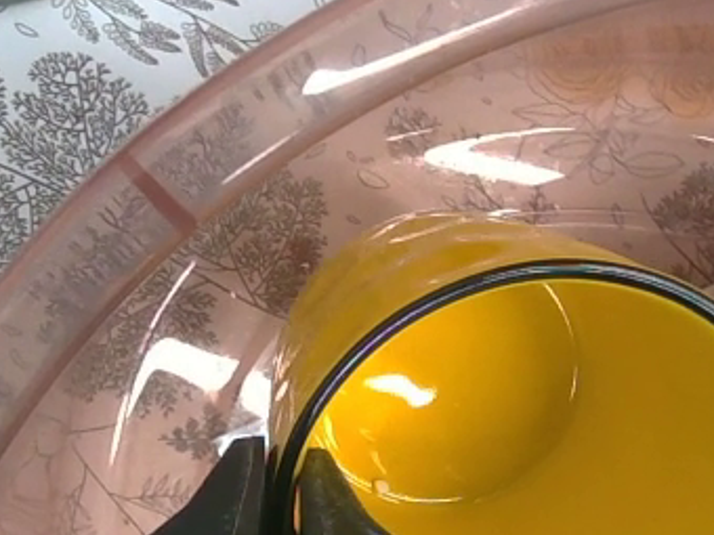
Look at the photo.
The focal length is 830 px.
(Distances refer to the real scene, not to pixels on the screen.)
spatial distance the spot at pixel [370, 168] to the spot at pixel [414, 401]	10 cm
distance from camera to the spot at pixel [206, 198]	10 cm
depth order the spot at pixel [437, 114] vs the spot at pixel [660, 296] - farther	the spot at pixel [437, 114]
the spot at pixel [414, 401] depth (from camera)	20 cm
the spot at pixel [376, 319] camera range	12 cm
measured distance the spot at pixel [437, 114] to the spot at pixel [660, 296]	15 cm
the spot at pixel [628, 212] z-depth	29 cm
